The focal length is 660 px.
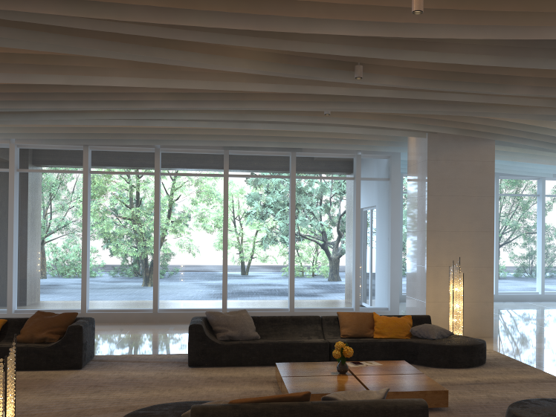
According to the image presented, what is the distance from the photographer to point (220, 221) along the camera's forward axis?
1375 centimetres

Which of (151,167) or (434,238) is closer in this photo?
(434,238)

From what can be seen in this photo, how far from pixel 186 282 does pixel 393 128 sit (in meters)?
5.39

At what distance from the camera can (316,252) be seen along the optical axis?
13.9 m

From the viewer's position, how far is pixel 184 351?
995 cm

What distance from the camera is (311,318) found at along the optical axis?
9.56 metres

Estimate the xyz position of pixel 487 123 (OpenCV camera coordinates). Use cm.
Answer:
(353, -143, 1097)

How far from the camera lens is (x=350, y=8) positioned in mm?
5594

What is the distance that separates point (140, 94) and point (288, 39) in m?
3.54

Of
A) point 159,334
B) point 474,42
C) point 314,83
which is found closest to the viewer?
point 474,42

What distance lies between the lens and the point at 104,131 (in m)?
12.7

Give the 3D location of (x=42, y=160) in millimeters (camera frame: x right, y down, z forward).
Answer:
(-4666, -938, 13498)

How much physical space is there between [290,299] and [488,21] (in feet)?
29.0

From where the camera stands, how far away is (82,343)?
28.1ft

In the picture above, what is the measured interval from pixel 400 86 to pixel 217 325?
4.10 metres

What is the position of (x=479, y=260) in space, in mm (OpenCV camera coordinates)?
(3561, 920, 11455)

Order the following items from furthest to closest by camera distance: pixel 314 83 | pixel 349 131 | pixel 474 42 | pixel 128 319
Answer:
pixel 128 319, pixel 349 131, pixel 314 83, pixel 474 42

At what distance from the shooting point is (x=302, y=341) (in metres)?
8.88

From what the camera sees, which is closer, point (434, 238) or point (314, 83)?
point (314, 83)

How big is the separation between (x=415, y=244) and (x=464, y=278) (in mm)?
1114

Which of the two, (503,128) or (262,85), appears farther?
(503,128)

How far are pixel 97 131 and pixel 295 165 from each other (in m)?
3.93

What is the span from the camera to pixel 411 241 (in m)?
12.3
